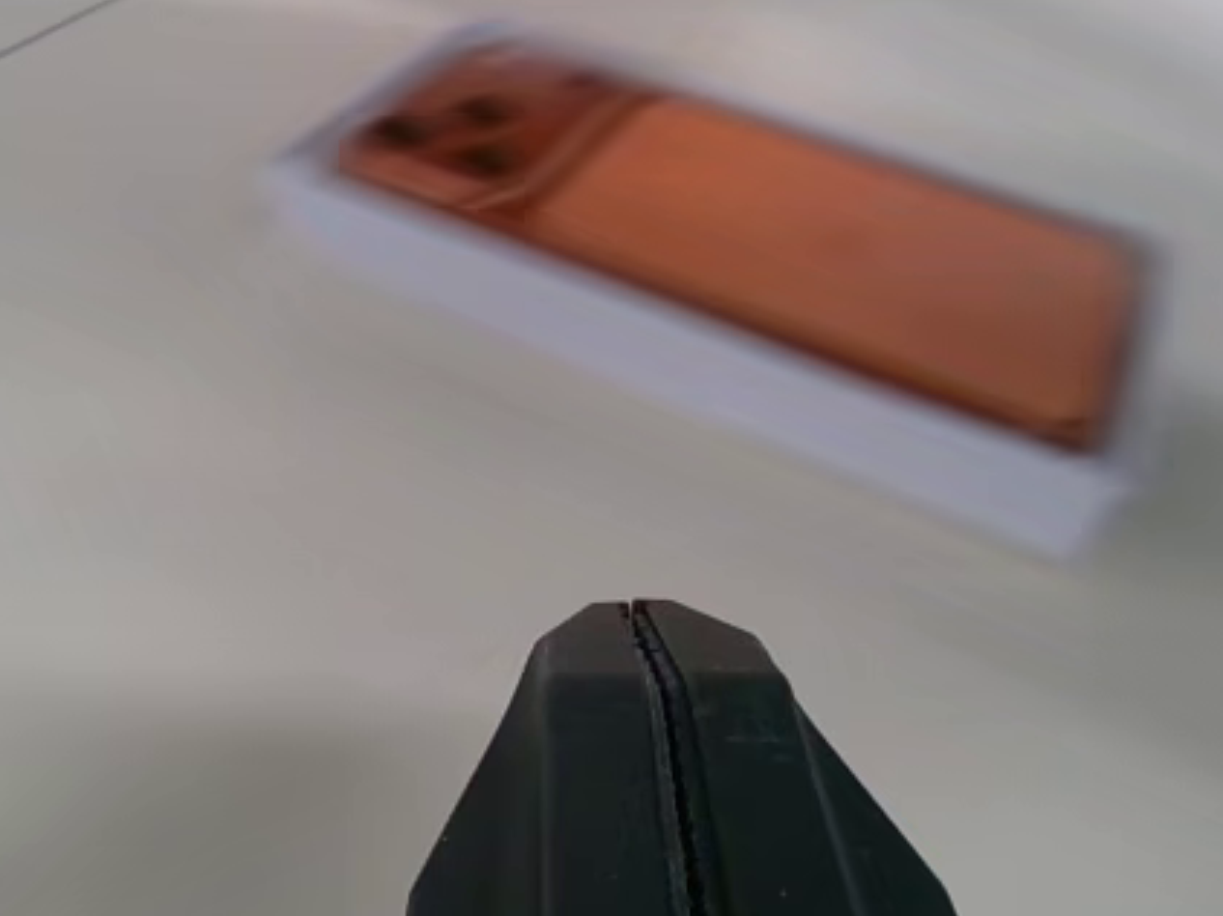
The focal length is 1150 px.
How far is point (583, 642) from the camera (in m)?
0.085
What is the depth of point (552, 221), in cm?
24.0
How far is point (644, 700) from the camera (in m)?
0.076
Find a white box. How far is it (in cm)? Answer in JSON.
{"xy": [720, 386], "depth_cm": 22.4}
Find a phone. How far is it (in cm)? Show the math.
Position in the image: (546, 157)
Edges: (405, 92), (1127, 354)
Span in the image = sqrt((1127 - 405)^2 + (354 - 92)^2) = 768 px
True span ≈ 16.8 cm
Distance = focal length * true span / span in the image = 1150 * 16.8 / 768 = 25.2 cm
